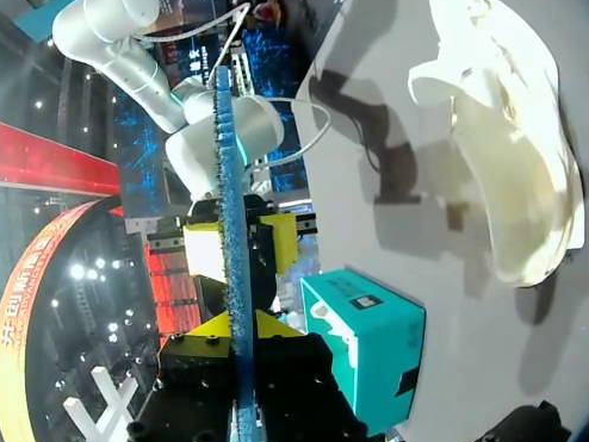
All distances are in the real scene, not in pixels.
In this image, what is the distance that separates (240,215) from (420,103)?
0.474 ft

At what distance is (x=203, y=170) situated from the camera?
0.893ft

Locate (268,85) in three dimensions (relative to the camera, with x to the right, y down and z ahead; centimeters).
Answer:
(-22.8, -141.8, 235.7)

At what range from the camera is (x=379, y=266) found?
1.761 ft

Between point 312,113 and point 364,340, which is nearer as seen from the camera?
point 364,340

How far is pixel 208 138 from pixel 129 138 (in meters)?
2.706

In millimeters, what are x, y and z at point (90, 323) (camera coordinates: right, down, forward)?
(-3999, 2116, 3504)

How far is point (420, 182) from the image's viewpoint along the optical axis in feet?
1.192

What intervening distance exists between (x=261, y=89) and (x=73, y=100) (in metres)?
4.329

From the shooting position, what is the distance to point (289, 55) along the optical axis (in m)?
2.471

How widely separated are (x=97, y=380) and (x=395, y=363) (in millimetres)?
5569

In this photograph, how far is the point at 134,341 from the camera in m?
4.720

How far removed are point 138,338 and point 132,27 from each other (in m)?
6.726

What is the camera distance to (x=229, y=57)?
2.387m

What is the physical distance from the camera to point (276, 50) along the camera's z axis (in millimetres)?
2425

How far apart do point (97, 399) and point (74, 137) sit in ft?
17.834

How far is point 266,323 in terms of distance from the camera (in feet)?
0.319

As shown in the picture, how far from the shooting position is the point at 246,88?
7.812 ft

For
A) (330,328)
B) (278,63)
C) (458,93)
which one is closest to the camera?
(458,93)

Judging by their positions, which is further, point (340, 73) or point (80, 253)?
point (80, 253)

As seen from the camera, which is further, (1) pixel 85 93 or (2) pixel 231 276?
(1) pixel 85 93

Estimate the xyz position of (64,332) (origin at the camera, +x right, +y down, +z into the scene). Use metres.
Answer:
(-4.041, 2.099, 2.783)

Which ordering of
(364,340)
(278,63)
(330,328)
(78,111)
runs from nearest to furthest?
(364,340), (330,328), (278,63), (78,111)
